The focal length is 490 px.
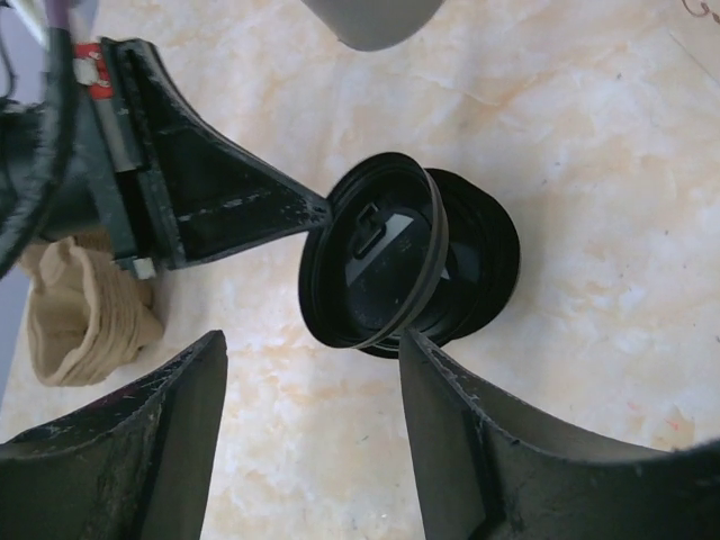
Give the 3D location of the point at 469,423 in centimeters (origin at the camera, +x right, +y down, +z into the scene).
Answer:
(1.8, 2.6, 8.3)

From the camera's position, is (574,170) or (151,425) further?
(574,170)

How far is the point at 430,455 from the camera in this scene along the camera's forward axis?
0.357 ft

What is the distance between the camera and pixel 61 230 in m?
0.207

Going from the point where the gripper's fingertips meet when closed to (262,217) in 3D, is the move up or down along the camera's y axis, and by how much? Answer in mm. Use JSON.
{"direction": "up", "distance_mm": 47}

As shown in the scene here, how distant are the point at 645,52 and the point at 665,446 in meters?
0.201

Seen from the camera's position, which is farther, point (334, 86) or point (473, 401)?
point (334, 86)

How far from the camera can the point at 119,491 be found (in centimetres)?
6.5

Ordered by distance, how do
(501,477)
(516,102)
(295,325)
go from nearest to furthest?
(501,477)
(516,102)
(295,325)

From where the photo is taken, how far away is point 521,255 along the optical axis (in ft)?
0.923

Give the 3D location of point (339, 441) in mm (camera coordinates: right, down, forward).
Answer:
(-14, 113, 318)

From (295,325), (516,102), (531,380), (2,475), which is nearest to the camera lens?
(2,475)

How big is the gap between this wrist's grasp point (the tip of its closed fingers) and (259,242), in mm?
104

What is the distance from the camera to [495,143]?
303mm

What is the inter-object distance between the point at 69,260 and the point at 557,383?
38.4cm

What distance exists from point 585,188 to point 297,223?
6.17 inches

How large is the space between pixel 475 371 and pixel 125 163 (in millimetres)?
211

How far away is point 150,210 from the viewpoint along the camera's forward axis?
0.688ft

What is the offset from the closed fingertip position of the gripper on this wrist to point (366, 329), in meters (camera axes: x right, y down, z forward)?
(0.017, 0.007, 0.084)

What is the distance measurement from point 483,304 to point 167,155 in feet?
0.557

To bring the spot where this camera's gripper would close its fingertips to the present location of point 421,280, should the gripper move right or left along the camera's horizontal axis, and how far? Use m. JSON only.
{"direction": "right", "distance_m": 0.039}

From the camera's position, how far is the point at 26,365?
0.557 m

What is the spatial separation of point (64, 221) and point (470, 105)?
0.802 feet

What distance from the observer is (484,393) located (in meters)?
0.098

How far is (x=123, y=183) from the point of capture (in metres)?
0.198

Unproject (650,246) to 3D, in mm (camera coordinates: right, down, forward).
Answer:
(144, -11, 250)
